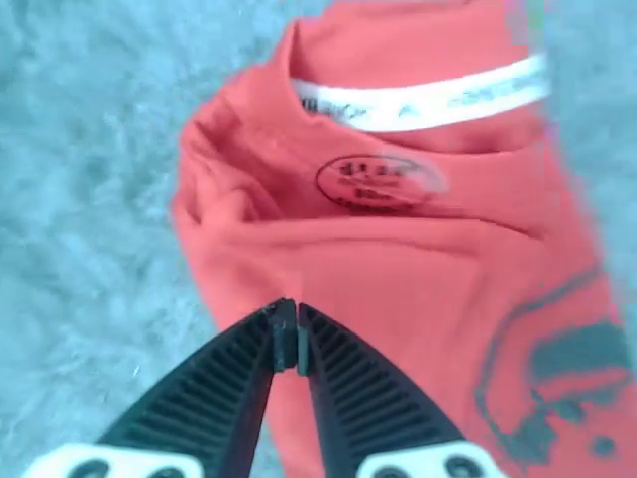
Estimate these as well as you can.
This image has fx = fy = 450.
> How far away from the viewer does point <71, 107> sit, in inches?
5.1 in
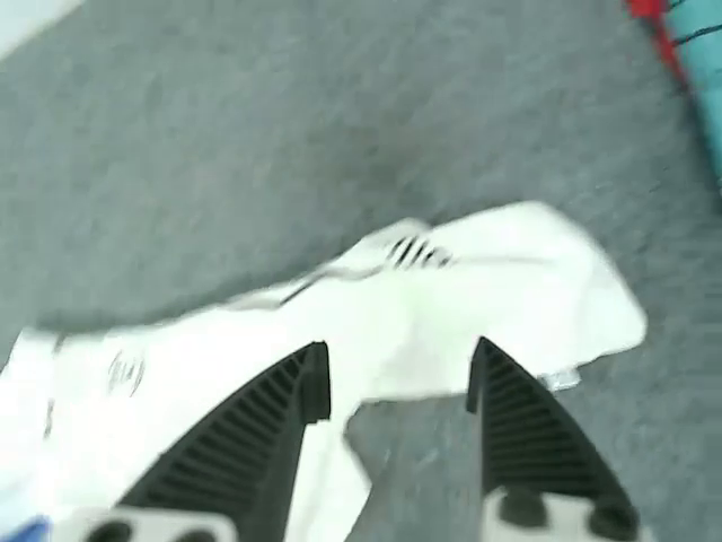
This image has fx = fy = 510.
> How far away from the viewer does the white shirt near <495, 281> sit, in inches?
11.1 in
